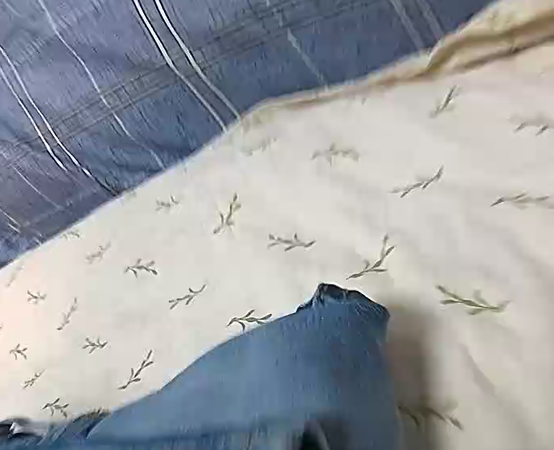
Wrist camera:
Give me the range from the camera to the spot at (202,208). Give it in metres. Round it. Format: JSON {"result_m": 0.30}
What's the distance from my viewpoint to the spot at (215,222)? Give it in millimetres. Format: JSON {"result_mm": 287}
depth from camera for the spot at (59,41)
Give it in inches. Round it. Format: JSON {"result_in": 14}
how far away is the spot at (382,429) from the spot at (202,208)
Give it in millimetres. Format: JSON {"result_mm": 203}
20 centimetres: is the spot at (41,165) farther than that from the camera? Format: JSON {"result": true}
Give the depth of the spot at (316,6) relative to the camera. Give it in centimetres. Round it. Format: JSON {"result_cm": 29}
